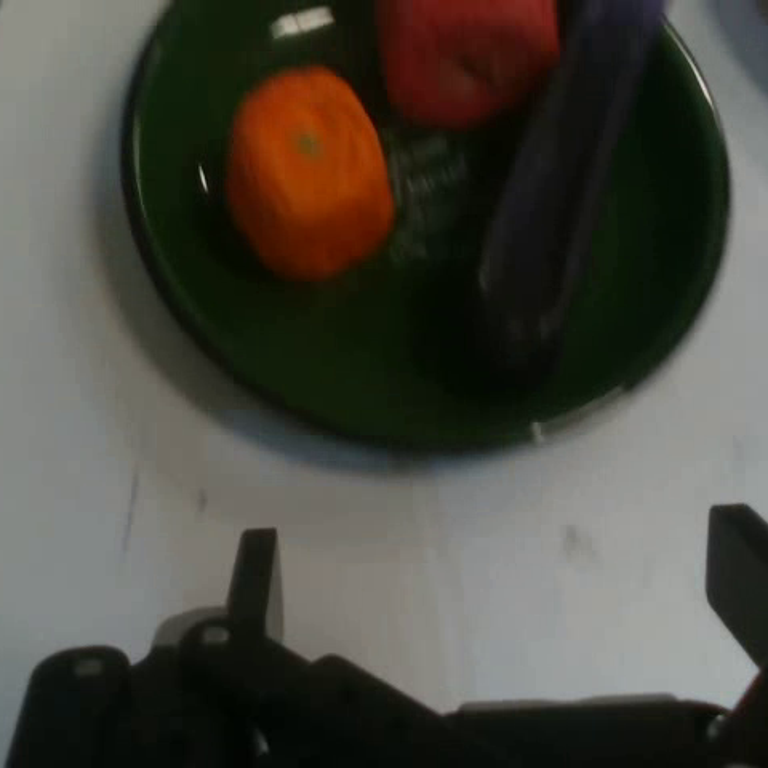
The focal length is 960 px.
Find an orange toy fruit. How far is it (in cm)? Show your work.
Pixel: (308, 192)
Edge pixels: (260, 86), (350, 266)
Span in the image = sqrt((350 - 260)**2 + (266 - 86)**2) = 201 px
Real span ~ 7.2 cm
Distance = focal length * real span / span in the image = 960 * 7.2 / 201 = 34.4 cm
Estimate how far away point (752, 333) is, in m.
0.374
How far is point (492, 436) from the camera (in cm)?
32.5
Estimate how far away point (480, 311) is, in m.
0.325
